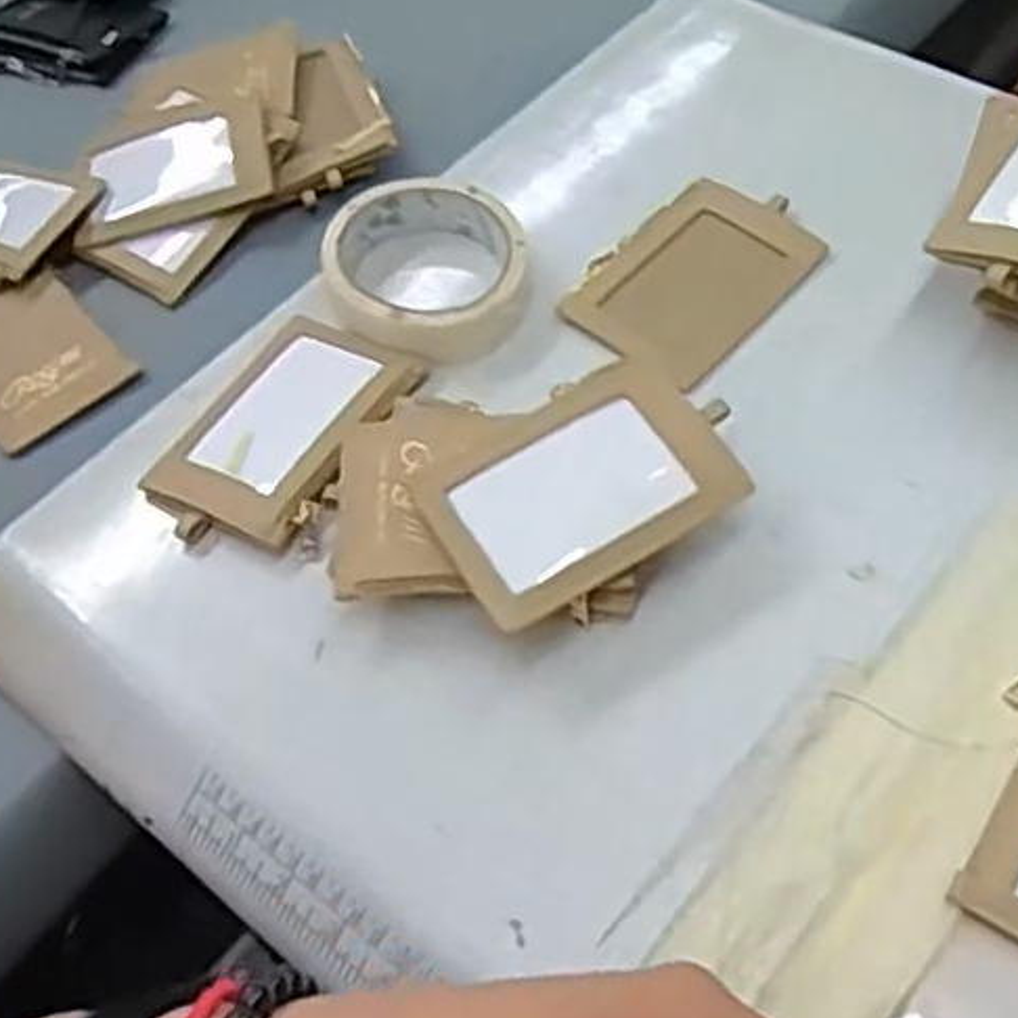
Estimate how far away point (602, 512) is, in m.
0.457
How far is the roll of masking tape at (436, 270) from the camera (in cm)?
56.8
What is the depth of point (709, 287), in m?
0.560
